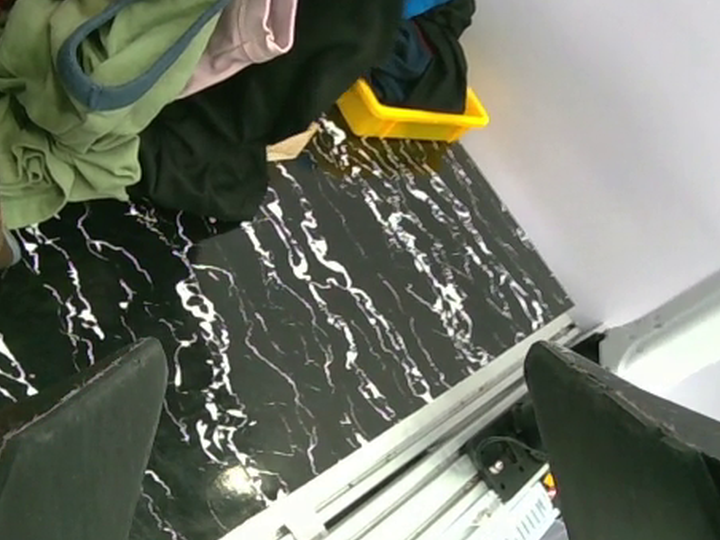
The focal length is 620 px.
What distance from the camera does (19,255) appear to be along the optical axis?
0.472m

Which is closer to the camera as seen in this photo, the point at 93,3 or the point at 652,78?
the point at 93,3

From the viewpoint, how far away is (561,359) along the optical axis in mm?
131

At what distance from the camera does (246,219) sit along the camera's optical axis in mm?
611

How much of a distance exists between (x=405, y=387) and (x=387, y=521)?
14.0 cm

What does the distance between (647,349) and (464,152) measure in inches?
20.00

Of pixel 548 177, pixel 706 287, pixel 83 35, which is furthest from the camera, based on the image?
pixel 548 177

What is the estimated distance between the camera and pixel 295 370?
563 mm

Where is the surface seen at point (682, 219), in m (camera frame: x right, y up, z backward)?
(0.426, 0.067, -0.817)

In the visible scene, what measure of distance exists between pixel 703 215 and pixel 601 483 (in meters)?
0.808

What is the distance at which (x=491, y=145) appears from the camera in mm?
971

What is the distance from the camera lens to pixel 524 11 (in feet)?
2.932

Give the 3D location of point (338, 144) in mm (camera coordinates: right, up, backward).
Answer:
(-28, 159, -788)

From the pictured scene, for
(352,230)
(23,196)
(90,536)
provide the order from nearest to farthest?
(90,536)
(23,196)
(352,230)

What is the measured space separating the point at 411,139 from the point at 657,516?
2.758 feet

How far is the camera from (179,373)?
0.496 m

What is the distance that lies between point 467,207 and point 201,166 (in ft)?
1.495

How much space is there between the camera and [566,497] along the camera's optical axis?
12.6cm

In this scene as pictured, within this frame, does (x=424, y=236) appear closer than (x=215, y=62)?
No

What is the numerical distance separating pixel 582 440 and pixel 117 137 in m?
0.417

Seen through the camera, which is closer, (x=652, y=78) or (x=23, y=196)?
(x=23, y=196)

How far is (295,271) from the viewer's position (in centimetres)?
62.8

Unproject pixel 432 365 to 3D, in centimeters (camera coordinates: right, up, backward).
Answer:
(7.8, -10.3, -67.0)
